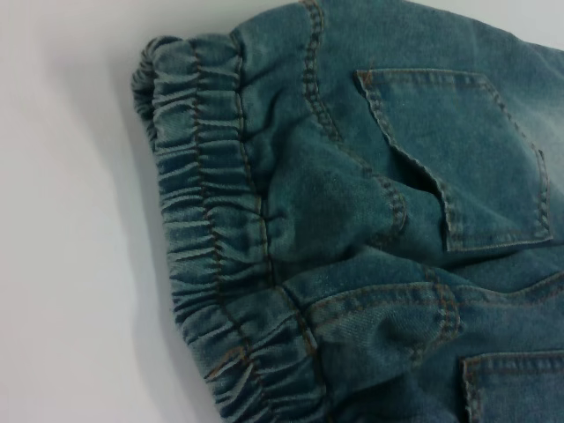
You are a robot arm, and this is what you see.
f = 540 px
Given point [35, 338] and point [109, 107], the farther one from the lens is point [109, 107].
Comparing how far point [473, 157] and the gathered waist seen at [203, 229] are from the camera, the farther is point [473, 157].
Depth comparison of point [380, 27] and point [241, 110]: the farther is point [380, 27].
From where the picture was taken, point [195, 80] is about 21.5 centimetres away.
